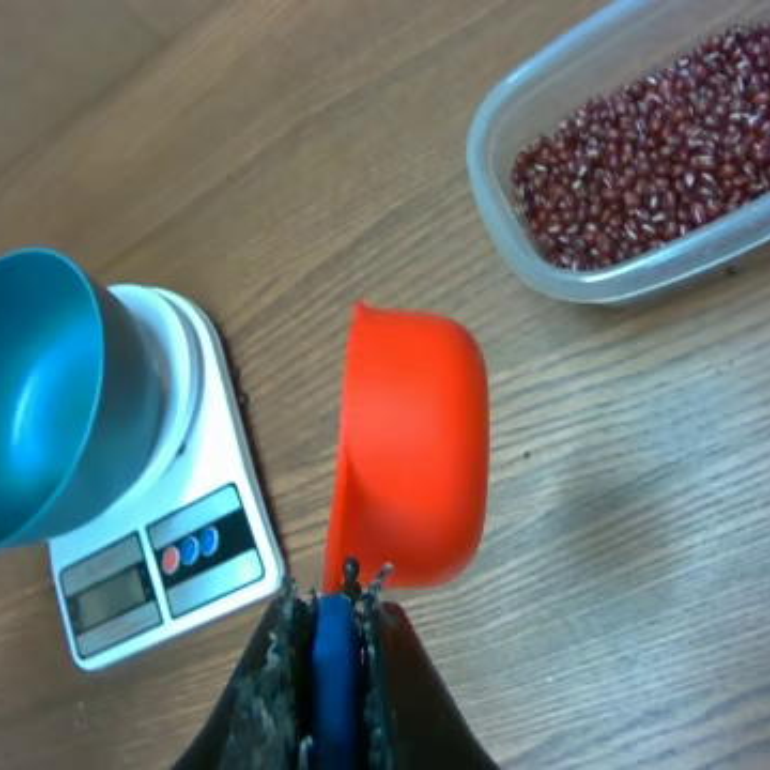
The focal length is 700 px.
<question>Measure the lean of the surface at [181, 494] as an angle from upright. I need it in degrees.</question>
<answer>85</answer>
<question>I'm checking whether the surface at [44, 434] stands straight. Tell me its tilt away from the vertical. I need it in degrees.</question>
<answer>79</answer>
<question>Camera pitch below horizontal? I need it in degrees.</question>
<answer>60</answer>
